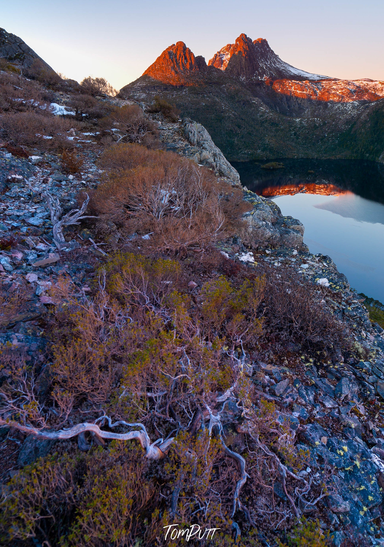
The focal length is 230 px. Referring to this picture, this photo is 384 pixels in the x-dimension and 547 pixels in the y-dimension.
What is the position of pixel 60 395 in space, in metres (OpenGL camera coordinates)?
(-1.40, -1.30, -2.49)

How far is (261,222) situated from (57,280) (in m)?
8.78

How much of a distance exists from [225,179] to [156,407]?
14728mm

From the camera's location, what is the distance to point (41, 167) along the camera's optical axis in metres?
10.0

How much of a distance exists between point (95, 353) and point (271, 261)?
24.6 feet

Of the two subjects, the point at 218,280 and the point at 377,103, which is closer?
the point at 218,280

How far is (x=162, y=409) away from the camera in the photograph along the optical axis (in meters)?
2.92

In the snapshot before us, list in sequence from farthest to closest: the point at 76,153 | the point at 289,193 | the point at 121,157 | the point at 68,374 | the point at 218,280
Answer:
the point at 289,193, the point at 76,153, the point at 121,157, the point at 218,280, the point at 68,374

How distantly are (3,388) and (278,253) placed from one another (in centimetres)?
937

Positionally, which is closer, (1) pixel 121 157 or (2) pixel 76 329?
(2) pixel 76 329

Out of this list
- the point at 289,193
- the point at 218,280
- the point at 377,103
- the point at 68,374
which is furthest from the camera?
the point at 377,103

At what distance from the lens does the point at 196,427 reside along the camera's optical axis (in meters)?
2.76

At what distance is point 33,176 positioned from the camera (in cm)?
909

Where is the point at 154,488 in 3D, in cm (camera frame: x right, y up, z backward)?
(-34, -196, -213)

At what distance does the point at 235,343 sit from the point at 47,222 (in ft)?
19.9

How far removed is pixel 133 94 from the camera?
61250 mm

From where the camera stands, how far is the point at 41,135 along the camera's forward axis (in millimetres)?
11766

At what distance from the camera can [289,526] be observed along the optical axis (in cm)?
230

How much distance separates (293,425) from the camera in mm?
3232

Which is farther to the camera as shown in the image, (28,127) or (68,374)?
(28,127)

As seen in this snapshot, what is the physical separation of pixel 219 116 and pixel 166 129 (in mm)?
64406

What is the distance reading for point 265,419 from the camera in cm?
293

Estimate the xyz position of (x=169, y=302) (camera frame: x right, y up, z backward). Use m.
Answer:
(-0.42, -0.54, -4.32)
